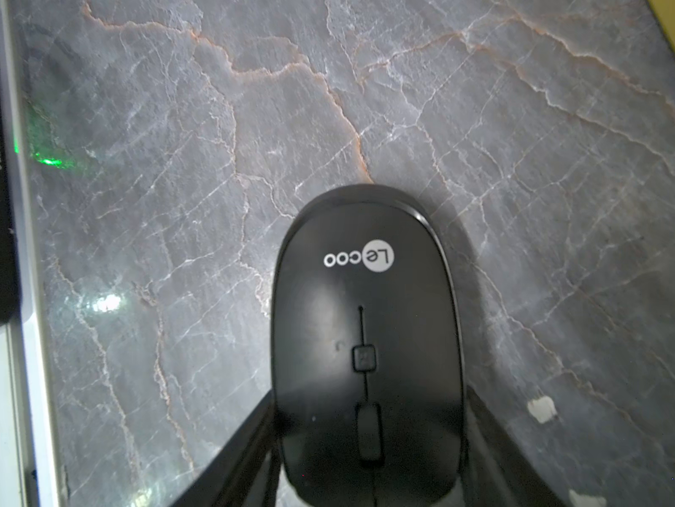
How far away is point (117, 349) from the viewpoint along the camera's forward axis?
142 millimetres

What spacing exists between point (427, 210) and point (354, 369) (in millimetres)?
64

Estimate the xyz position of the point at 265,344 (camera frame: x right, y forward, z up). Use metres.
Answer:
(-0.029, 0.122, -0.035)

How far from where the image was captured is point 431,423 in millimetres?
73

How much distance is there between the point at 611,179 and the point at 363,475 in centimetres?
12.2

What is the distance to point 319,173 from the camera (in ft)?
0.408

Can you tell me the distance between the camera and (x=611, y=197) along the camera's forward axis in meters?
0.092

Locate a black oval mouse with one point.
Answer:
(366, 333)

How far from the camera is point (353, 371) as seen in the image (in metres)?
0.076

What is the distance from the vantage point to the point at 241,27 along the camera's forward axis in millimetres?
147

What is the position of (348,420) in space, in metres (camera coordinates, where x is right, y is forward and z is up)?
(0.003, 0.075, -0.041)

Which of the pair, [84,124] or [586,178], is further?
[84,124]

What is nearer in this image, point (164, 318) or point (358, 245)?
point (358, 245)

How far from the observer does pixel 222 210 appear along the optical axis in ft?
0.446

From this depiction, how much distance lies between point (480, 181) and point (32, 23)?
0.916 ft

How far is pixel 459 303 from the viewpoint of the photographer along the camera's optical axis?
0.102m

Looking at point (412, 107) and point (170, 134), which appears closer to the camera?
point (412, 107)

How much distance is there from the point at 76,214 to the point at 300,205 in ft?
0.405
